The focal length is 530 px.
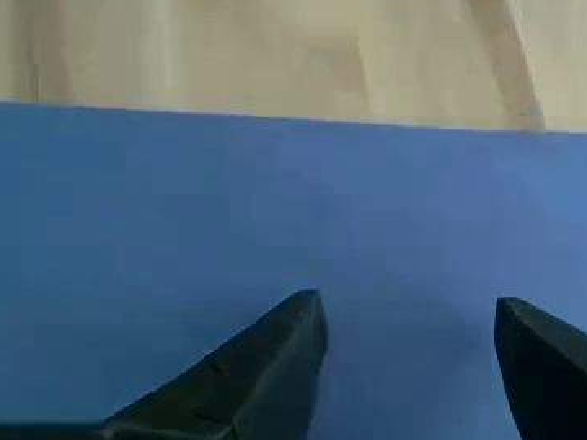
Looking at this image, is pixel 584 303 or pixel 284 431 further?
pixel 584 303

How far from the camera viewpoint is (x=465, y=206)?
0.114 m

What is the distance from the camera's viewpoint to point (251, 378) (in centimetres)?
6.9

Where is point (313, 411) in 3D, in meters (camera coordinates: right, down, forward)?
(0.004, 0.036, 0.100)

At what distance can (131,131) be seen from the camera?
0.387ft

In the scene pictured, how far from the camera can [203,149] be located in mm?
117

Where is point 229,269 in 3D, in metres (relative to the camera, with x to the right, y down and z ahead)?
(-0.013, 0.010, 0.109)

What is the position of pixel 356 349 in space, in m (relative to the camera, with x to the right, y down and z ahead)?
(0.013, 0.026, 0.104)

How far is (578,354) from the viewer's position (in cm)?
7.2

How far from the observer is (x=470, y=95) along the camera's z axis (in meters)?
0.124

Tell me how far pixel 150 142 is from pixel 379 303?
59 millimetres

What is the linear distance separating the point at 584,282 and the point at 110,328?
0.099m

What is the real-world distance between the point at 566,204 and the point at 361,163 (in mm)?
48

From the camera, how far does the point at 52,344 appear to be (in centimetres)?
10.4

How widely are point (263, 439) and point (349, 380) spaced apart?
0.127ft

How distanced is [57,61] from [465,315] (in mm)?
104

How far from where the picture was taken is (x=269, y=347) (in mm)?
78

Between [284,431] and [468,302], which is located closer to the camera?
[284,431]

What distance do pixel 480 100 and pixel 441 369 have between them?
0.064 m

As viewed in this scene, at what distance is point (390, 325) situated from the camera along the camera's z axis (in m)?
0.106
